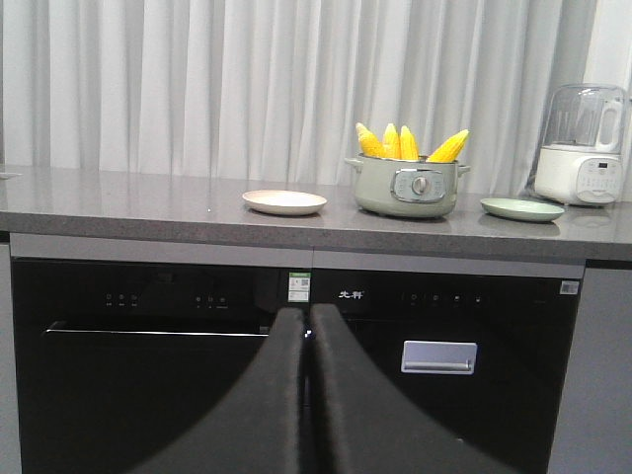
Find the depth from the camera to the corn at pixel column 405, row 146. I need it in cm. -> ~122.1 cm.
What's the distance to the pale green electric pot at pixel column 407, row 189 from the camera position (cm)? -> ~104.8 cm.
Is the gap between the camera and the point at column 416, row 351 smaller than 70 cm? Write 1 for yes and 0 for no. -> 0
